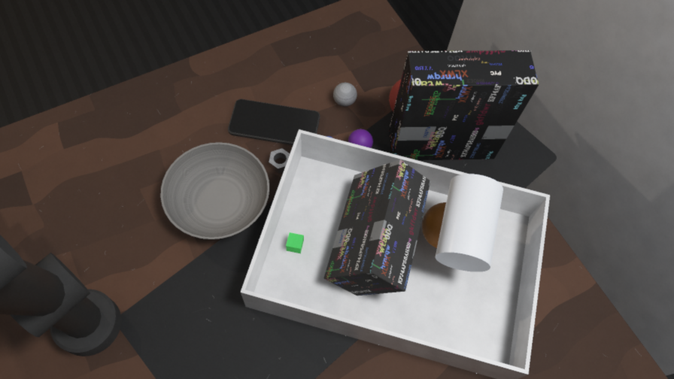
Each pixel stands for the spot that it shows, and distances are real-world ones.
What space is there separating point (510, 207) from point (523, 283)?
0.404 feet

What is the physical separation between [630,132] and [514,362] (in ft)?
1.653

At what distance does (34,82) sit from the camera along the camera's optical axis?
1.686 m

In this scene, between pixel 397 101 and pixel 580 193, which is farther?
pixel 580 193

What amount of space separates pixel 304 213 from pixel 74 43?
1.240 metres

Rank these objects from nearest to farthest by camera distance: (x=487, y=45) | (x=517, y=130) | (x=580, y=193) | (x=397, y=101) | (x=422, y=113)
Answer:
(x=422, y=113) → (x=397, y=101) → (x=517, y=130) → (x=580, y=193) → (x=487, y=45)

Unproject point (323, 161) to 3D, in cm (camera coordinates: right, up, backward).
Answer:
(-2.1, 4.5, -92.3)

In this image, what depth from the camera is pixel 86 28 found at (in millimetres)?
1782

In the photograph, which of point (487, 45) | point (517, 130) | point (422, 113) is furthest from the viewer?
point (487, 45)

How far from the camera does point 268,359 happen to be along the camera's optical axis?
791 millimetres

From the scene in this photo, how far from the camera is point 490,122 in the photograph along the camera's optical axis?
2.774ft

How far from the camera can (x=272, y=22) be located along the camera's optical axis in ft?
5.997

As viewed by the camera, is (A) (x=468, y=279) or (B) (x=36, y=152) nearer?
(A) (x=468, y=279)

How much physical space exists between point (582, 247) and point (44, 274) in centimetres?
112.1

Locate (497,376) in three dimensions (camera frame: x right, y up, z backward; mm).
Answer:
(217, -252, -780)

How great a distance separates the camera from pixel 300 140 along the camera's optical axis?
879mm

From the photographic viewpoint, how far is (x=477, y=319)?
2.711ft

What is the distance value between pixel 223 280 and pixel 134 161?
24.9cm

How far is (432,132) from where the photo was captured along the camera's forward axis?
0.863m

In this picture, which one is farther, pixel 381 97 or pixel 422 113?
pixel 381 97

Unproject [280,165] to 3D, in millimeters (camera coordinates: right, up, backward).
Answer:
(-89, 38, -906)

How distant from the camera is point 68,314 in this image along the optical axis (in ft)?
2.232

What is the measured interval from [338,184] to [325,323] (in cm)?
23.0
